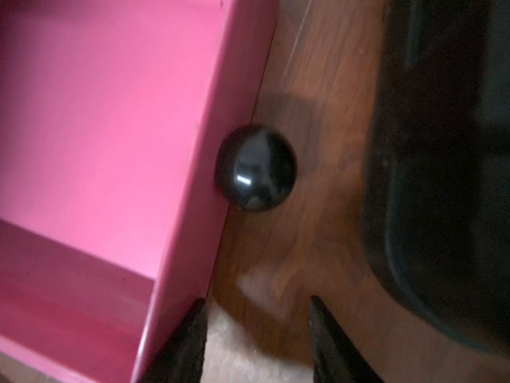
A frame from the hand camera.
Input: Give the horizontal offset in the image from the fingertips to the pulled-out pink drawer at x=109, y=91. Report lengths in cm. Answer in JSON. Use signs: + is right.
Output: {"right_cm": -8.4}
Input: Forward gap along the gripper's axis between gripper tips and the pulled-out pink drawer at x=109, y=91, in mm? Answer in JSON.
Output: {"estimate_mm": 65}
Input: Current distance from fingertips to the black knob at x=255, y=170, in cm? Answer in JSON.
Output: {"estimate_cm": 6.2}
